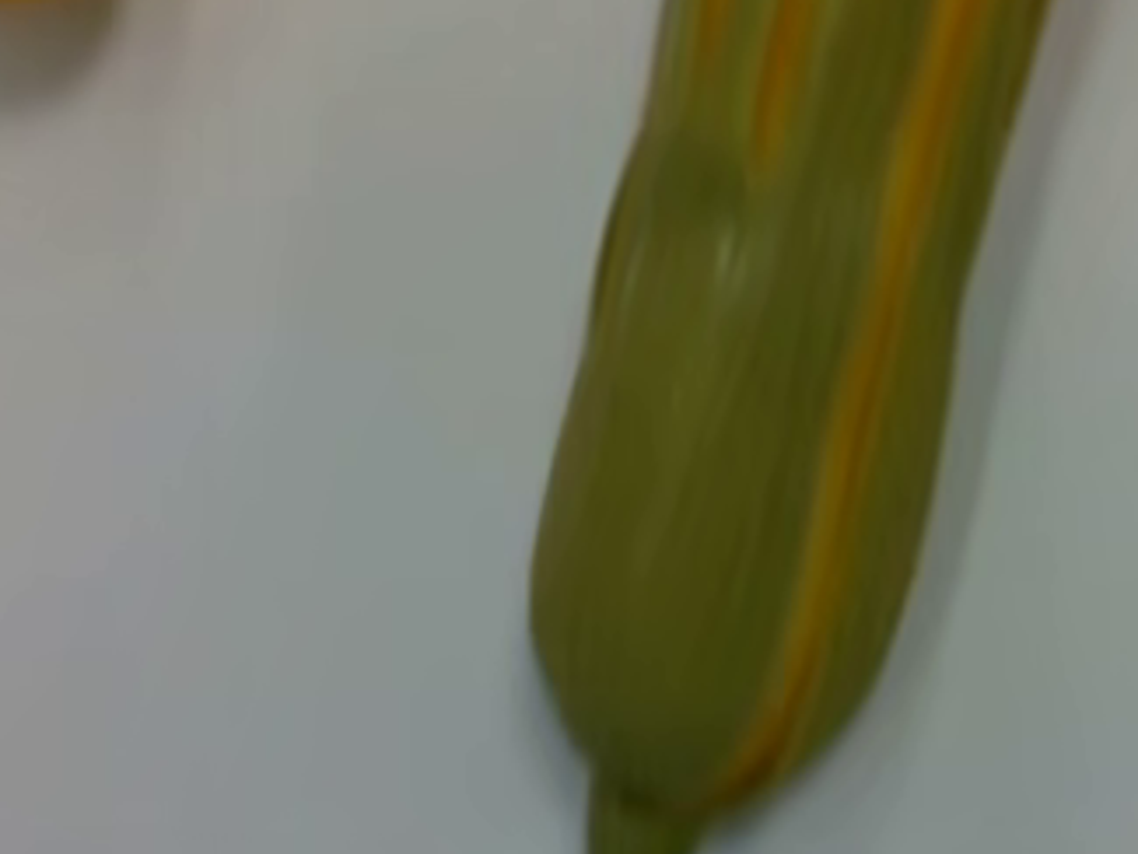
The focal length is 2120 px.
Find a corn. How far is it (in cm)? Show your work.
Location: (786, 351)
Opposite edges: (614, 206), (963, 309)
Size in pixels = √((963 − 614)² + (309 − 206)²) = 364 px
Physical size ≈ 4.4 cm
Depth = focal length × physical size / size in pixels = 2120 × 4.4 / 364 = 25.6 cm
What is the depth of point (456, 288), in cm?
29.7
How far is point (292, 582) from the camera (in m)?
0.305
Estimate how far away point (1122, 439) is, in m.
0.271
